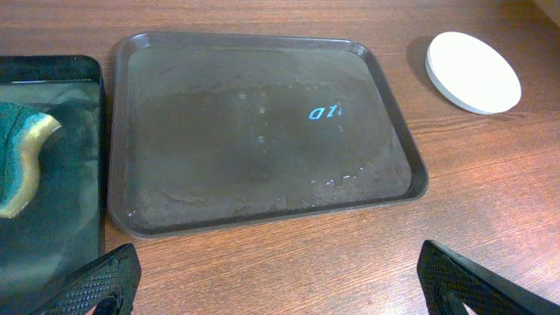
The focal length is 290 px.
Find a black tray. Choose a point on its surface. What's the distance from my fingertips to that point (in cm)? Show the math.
Where the fingertips would meet: at (277, 258), depth ≈ 9.5 cm
Black tray: at (234, 156), depth ≈ 36.4 cm
Forward = object depth - fingertip depth = 36.4 - 9.5 = 26.9 cm
Right of the fingertips ≈ -5.8 cm
Down from the fingertips ≈ -3.6 cm
Distance = √(forward² + right² + down²) = √(26.9² + (-5.8)² + (-3.6)²) = 27.8 cm
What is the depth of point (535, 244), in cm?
41.0
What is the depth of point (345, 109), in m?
0.443
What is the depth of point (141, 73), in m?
0.391
